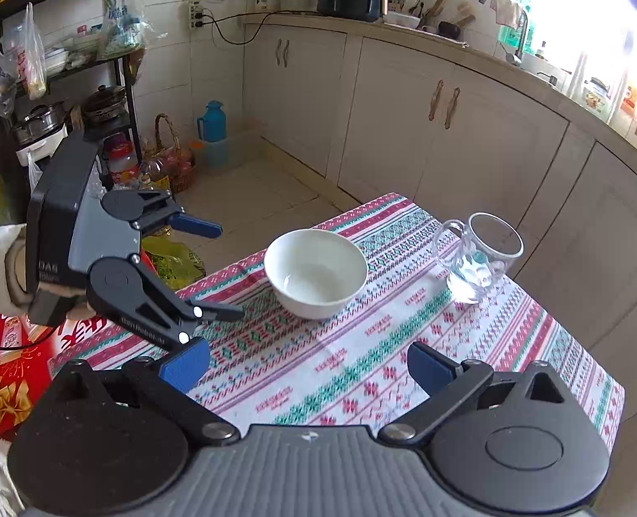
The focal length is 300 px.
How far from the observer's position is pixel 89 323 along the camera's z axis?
41.7cm

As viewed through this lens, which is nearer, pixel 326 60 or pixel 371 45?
pixel 371 45

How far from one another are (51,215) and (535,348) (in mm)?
518

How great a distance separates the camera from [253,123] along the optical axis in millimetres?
1660

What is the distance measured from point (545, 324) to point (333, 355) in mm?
326

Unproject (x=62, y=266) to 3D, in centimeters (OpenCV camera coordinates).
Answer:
(-17.1, 0.3, 15.3)

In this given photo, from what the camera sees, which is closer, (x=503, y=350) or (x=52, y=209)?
(x=52, y=209)

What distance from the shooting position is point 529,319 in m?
0.365

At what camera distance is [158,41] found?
3.540ft

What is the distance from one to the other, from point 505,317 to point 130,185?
1321mm

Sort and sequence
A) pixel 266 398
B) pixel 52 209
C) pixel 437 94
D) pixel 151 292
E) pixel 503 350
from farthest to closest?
pixel 437 94 → pixel 503 350 → pixel 266 398 → pixel 151 292 → pixel 52 209

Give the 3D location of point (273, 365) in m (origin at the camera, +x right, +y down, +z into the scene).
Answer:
(-0.044, 0.107, 0.292)

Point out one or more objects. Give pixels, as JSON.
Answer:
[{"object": "red gift box", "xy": [15, 372]}]

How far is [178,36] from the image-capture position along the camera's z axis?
1.123 m

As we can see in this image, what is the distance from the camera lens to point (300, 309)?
30.4cm

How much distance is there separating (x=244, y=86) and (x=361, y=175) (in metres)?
0.956

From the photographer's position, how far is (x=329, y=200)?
4.733ft

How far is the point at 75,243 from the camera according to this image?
169 millimetres
